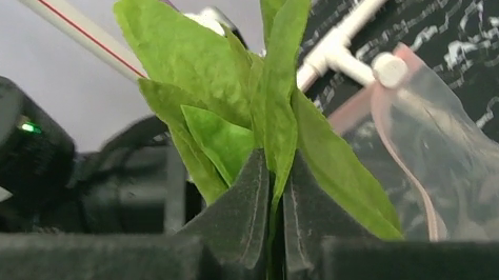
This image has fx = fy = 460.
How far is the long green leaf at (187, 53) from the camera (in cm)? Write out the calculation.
Real span ≈ 2.4 cm
Opposite edges: (170, 83), (204, 26)
Span in the image = √((204 - 170)² + (83 - 26)²) = 66 px
Depth = focal length × real span / span in the image = 460 × 2.4 / 66 = 16.7 cm
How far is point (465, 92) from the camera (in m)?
0.544
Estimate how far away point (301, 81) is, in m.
0.644
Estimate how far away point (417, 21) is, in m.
0.632
